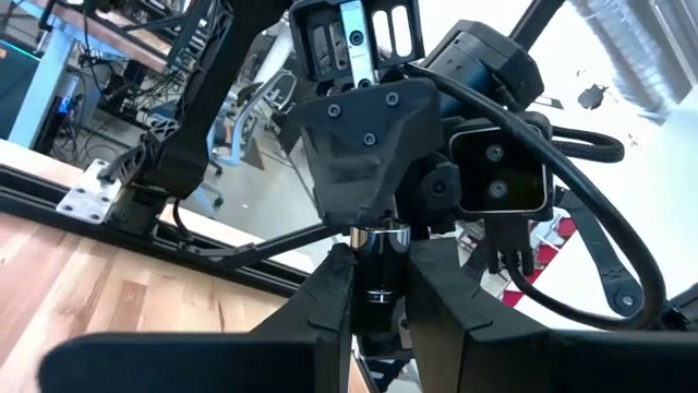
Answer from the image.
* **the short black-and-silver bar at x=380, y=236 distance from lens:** 9 cm.
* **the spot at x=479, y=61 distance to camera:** 22 cm.
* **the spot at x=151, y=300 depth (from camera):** 42 cm.
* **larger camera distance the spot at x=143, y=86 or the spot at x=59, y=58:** The spot at x=143, y=86.
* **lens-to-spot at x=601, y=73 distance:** 369 cm.
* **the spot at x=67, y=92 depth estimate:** 179 cm.
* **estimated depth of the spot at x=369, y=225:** 10 cm.
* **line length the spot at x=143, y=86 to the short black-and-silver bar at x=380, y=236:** 339 cm.
